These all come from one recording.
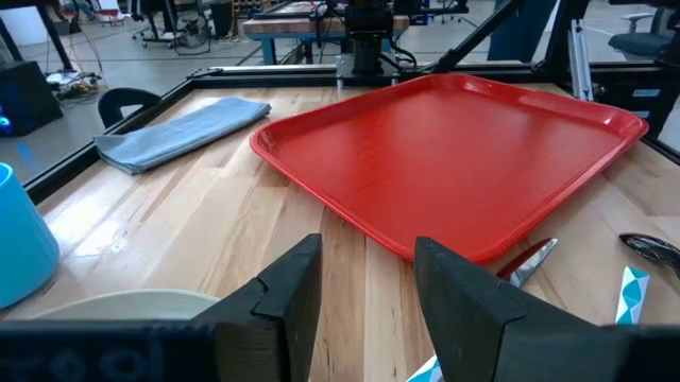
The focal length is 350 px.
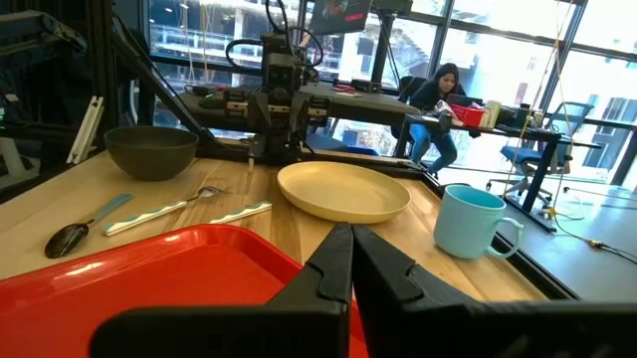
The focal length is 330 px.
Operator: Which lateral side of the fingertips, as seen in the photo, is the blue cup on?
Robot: right
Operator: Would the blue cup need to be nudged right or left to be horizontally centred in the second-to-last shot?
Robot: right
